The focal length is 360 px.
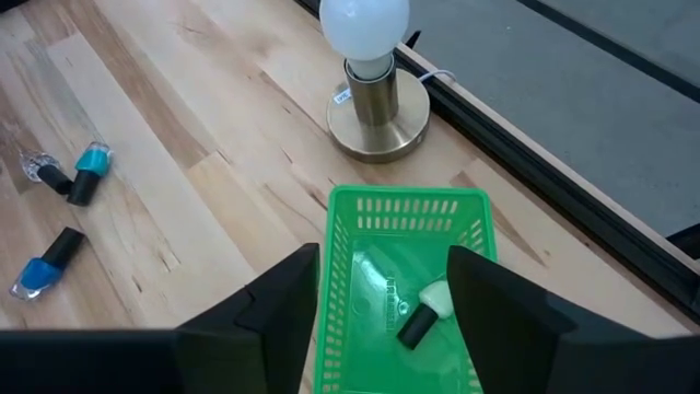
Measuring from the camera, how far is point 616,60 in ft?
4.992

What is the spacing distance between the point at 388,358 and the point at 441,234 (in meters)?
0.105

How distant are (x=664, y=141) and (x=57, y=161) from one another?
5.894 ft

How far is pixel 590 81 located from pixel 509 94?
0.354 metres

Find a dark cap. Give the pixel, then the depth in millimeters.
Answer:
(421,310), 261 millimeters

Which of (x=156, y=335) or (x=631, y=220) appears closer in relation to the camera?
(x=156, y=335)

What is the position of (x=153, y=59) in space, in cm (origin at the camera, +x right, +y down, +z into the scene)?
(-22.7, -16.0, 40.6)

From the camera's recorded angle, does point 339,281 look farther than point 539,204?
No

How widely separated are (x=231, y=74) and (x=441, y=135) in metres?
0.236

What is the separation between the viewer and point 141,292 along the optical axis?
0.949 ft

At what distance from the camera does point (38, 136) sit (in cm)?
36.5

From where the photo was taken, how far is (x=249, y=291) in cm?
7.3

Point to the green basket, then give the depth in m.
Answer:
(351,213), 0.279 m

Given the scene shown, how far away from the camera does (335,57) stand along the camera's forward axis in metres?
0.394

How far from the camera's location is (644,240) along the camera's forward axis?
0.273 m

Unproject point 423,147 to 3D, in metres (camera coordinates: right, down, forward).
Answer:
(0.070, -0.049, 0.338)

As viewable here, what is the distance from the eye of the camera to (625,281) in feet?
0.907

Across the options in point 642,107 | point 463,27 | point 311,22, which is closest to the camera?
point 311,22

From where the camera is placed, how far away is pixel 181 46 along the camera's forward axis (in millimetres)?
414
